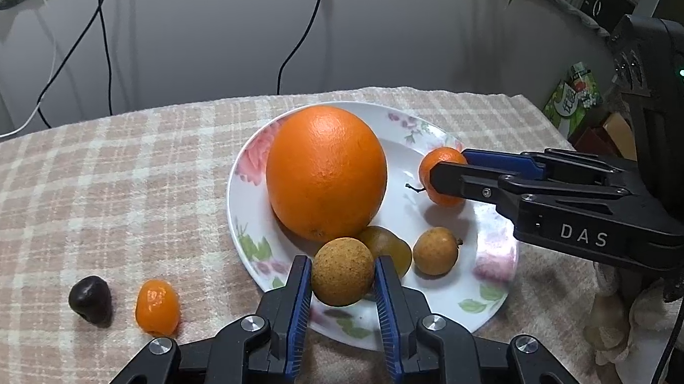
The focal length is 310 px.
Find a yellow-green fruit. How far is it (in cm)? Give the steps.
Location: (392, 247)
Edge pixels: (364, 229), (410, 266)
Apparent span = sqrt((410 - 364)^2 + (266 - 229)^2) = 59 px
Real span: about 3.1 cm
Distance = focal length * real span / apparent span = 310 * 3.1 / 59 = 16.3 cm
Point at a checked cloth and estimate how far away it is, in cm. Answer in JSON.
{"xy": [99, 179], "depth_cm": 17.2}
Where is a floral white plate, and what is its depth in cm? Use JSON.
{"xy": [450, 307], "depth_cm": 14.5}
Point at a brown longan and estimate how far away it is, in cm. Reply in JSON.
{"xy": [436, 252], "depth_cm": 16.1}
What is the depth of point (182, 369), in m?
0.062
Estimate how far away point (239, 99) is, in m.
0.271
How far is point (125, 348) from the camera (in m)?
0.113
